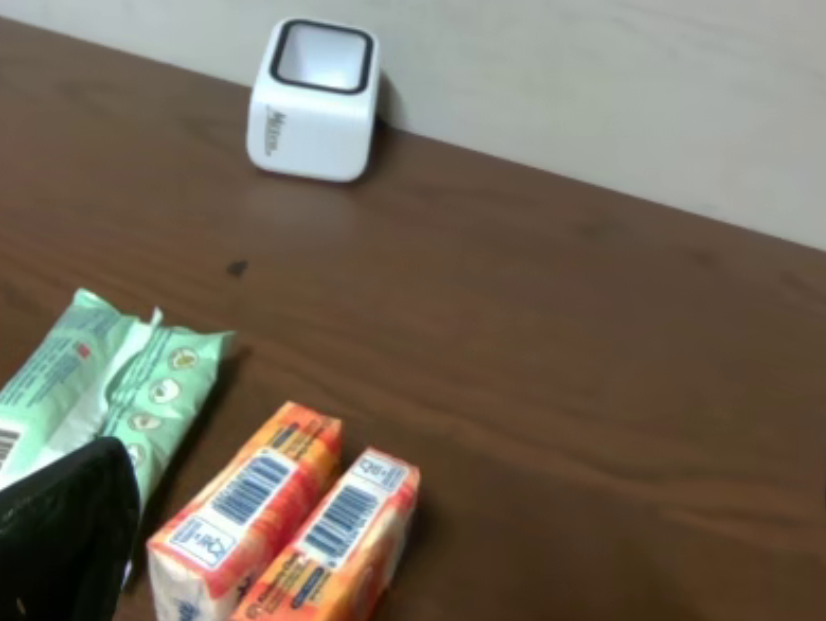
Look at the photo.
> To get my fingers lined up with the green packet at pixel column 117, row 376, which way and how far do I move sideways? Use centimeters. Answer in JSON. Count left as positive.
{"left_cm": 14.8}
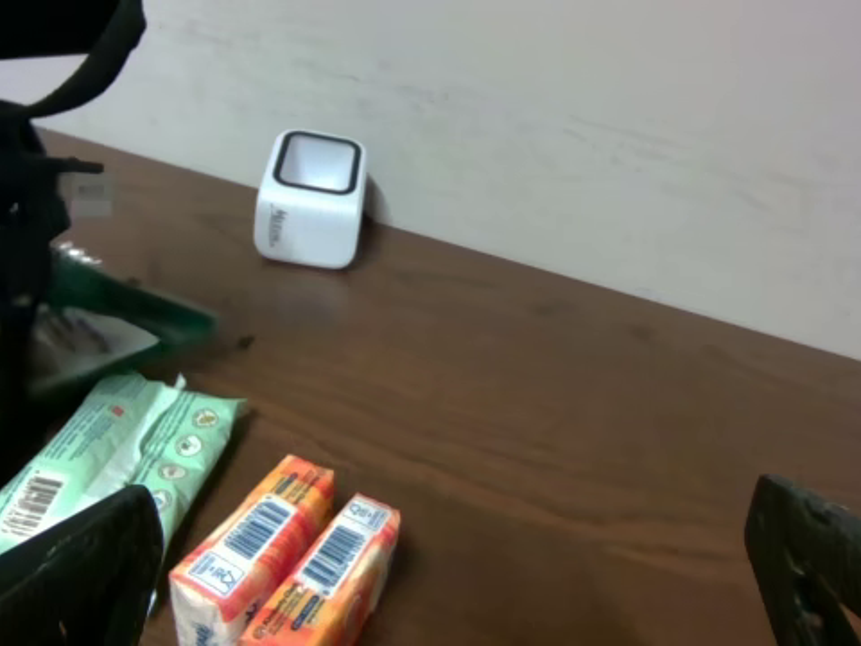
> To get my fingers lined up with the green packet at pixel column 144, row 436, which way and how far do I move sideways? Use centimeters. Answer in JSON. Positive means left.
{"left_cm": 14.7}
